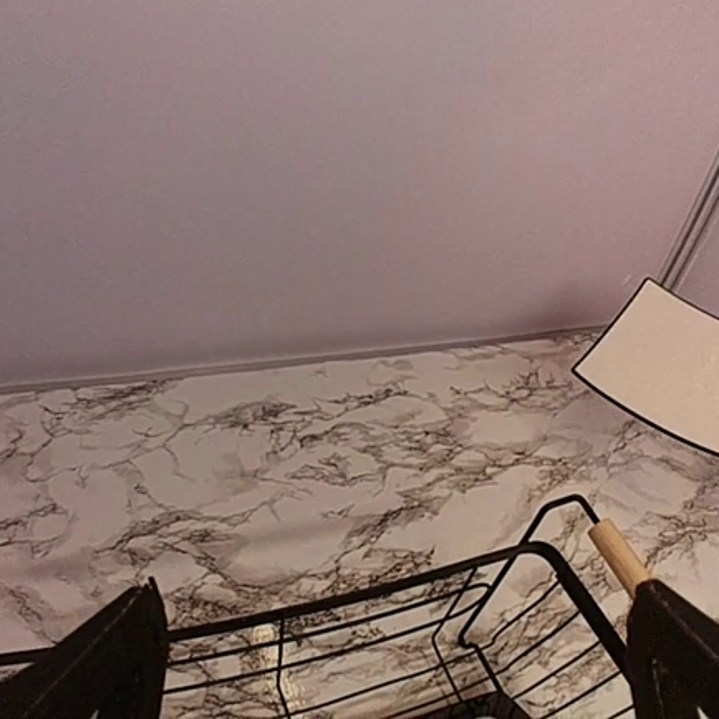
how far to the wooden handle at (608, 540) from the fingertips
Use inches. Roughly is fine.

11

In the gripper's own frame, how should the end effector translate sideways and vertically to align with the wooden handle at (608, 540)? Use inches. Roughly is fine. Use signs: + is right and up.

(5, -7)

